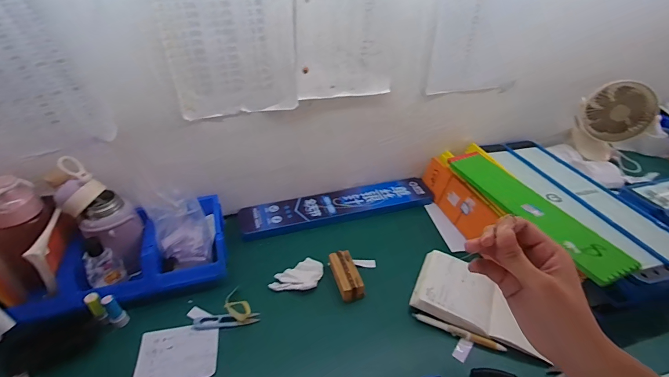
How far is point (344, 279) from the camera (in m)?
0.618
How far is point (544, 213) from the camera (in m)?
0.640
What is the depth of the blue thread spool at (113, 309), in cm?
55.2
